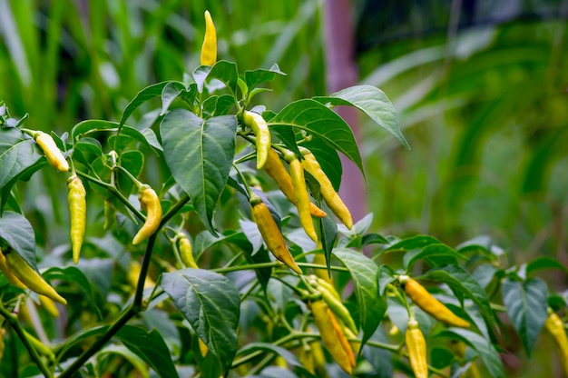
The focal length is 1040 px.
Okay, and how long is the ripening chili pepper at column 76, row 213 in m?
I'd guess 0.051 meters.
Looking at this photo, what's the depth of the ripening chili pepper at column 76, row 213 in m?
About 0.621 meters.
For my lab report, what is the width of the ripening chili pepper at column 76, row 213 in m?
0.009 meters wide.
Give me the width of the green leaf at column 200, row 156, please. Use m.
It's about 0.038 meters across.
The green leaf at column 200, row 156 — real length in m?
0.067 meters end to end.
